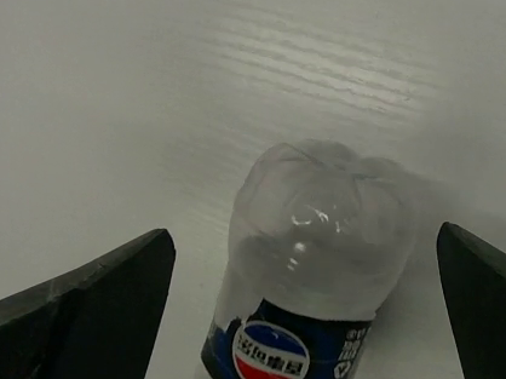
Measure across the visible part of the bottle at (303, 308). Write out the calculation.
Actual size ≈ 5.1 cm
Edges: (220, 289), (370, 324)
Apparent size = sqrt((370 - 220)^2 + (324 - 289)^2) = 154 px
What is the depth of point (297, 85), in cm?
19.4
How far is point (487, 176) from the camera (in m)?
0.180
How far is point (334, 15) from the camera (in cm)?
18.7
